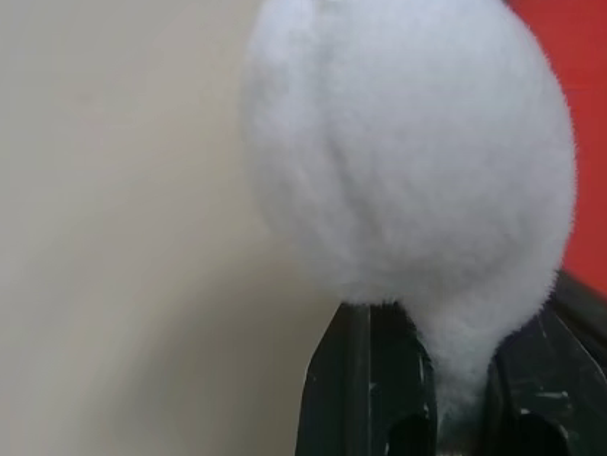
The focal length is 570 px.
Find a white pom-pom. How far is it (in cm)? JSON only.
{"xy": [405, 174], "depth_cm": 5.7}
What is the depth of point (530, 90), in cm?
6.1
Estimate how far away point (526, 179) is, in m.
0.061
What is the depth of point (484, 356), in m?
0.065
